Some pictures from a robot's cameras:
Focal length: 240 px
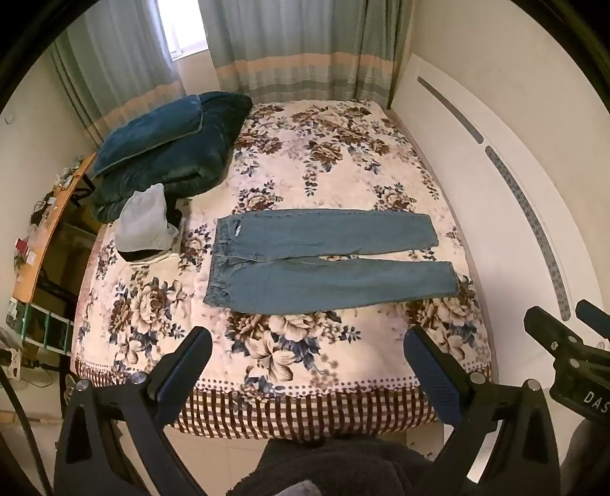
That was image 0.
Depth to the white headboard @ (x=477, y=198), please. Estimated at 31.1 inches.
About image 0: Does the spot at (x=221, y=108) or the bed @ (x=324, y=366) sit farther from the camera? The spot at (x=221, y=108), it's more distant.
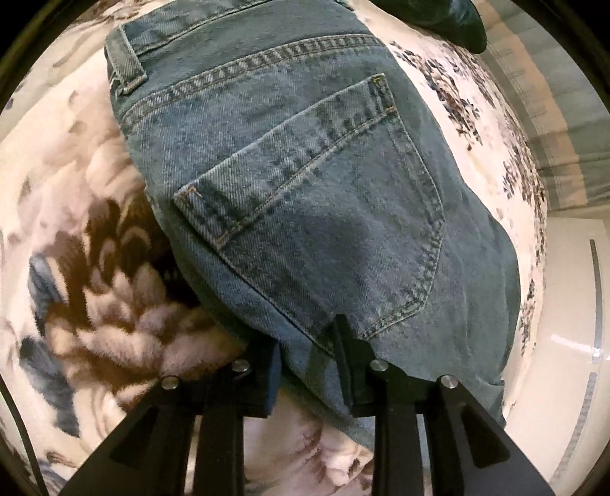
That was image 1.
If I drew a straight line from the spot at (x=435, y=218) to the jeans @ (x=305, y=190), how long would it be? The distance is about 3.9 inches.
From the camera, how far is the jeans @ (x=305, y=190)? The camera is 4.1 inches from the jeans @ (x=305, y=190).
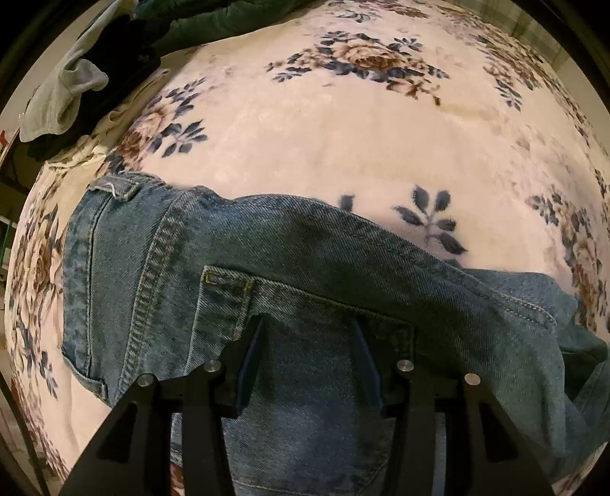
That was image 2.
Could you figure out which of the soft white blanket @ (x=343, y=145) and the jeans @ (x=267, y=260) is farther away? I think the soft white blanket.
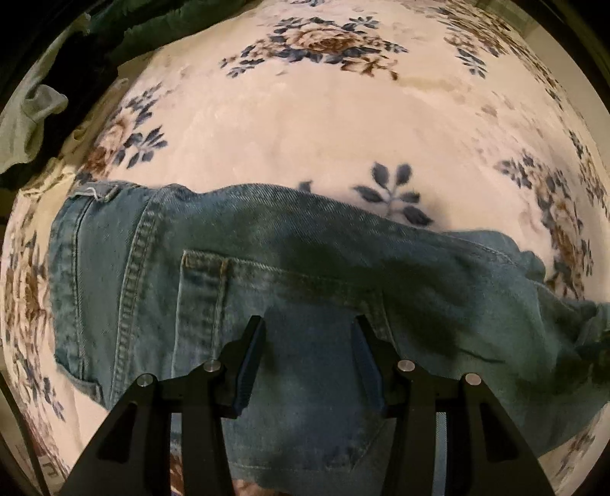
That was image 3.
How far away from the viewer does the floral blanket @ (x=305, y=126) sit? It's 6.7 inches away.
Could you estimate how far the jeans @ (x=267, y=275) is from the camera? I'd estimate 5.1 inches.
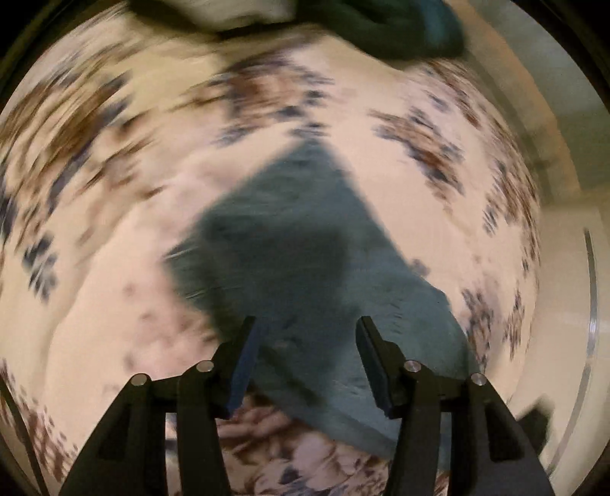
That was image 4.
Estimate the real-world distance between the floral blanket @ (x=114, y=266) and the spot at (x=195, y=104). Roughly 7.4 inches.
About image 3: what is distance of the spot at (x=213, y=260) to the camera About 5.0 inches.
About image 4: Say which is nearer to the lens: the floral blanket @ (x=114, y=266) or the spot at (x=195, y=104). Going with the floral blanket @ (x=114, y=266).
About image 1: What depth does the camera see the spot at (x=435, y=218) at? Depth: 5.8 inches.
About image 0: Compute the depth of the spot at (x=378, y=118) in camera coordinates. Depth: 48.7 inches.
